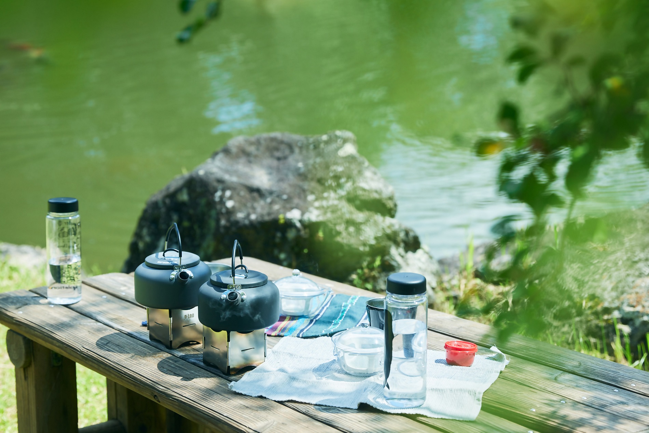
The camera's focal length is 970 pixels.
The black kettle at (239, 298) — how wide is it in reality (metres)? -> 0.14 metres
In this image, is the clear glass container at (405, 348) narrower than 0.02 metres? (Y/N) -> N
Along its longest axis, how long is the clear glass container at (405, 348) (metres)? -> 0.20 metres
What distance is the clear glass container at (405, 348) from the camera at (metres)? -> 1.44 metres
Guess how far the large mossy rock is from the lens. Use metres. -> 2.86 metres
